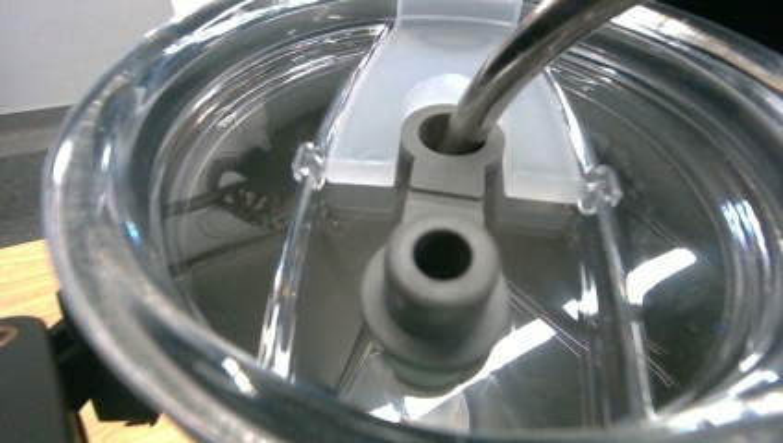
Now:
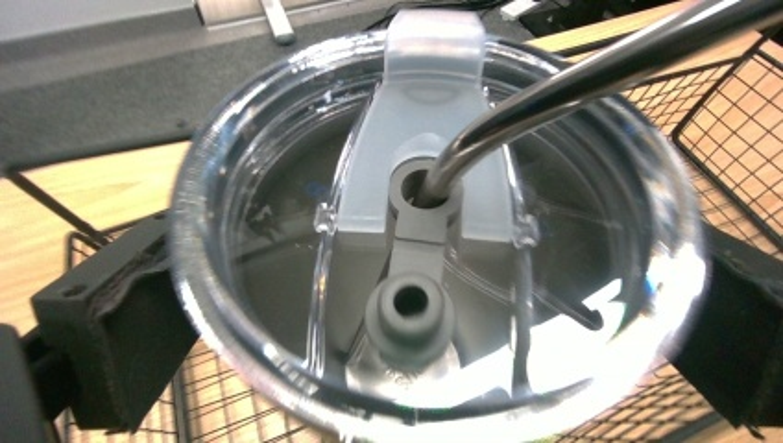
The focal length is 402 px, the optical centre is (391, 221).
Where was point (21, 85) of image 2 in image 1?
[31, 150]
